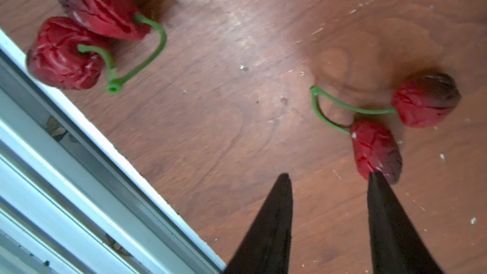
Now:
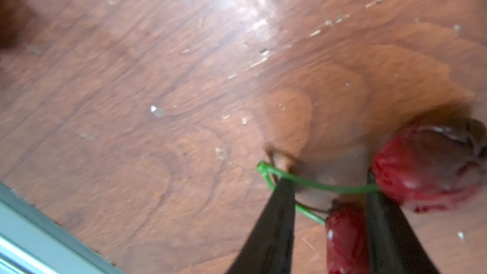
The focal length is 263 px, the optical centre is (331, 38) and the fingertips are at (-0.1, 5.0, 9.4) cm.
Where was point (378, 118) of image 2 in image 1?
[388, 66]
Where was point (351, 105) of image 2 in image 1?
[372, 57]
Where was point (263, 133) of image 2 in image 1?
[314, 81]
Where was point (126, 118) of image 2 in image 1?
[220, 75]
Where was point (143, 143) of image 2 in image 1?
[228, 94]
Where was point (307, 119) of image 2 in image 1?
[344, 69]
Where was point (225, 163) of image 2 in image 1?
[285, 107]
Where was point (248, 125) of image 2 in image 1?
[305, 76]
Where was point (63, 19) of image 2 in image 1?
[195, 5]
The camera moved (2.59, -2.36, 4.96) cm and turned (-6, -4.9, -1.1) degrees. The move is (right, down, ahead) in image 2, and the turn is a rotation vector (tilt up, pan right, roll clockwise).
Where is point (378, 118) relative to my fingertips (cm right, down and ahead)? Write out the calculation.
Same point in image 1: (388, 66)
Lens distortion: small
With the camera's turn undone = (388, 66) rotated by (6, 4.9, 1.1) degrees = (411, 40)
Shift in y = 40 − 118 = -78 px
Pixels from centre = 40 − 38 = 2 px
Depth = (focal length × move down − pixels from centre × move ahead) / shift = (263 × (-2.36) − 2 × 4.96) / (-78) = (-620.68 − 9.92) / (-78) = -630.6 / (-78) = 8.1 cm
Right of the camera ≈ 1.4 cm
Down from the camera ≈ 2.3 cm
Offset = (right, down, depth) − fingertips = (1.4, 2.3, 8.1) − (-0.1, 5.0, 9.4) = (1.5, -2.7, -1.3) cm
Between the fingers? no
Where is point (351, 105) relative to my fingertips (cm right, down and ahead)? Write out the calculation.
Same point in image 1: (372, 57)
Lens distortion: small
With the camera's turn undone = (372, 57) rotated by (6, 4.9, 1.1) degrees = (395, 31)
Shift in y = 31 − 105 = -74 px
Pixels from centre = 31 − 38 = -7 px
Depth = (focal length × move down − pixels from centre × move ahead) / shift = (263 × (-2.36) − (-7) × 4.96) / (-74) = (-620.68 − (-34.72)) / (-74) = -585.96 / (-74) = 7.9 cm
Right of the camera = (x − centre x) × depth / focal length = (351 − 331) × 7.9 / 263 = 0.6 cm
Down from the camera = (y − centre y) × depth / focal length = (105 − 38) × 7.9 / 263 = 2.0 cm
Offset = (right, down, depth) − fingertips = (0.6, 2.0, 7.9) − (-0.1, 5.0, 9.4) = (0.7, -3.0, -1.5) cm
Between the fingers? no
